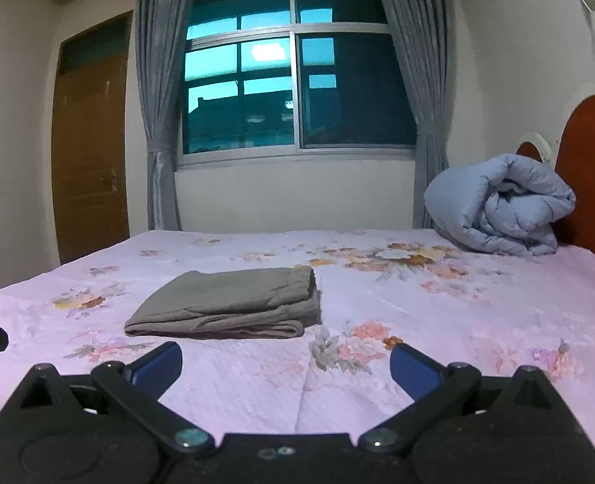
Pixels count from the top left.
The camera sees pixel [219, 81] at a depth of 200.2 cm.
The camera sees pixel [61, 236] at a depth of 217.0 cm.
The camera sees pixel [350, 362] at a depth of 38.1 cm.
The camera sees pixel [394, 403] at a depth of 29.3 cm.
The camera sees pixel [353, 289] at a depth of 65.8 cm.
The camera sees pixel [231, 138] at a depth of 205.4 cm.
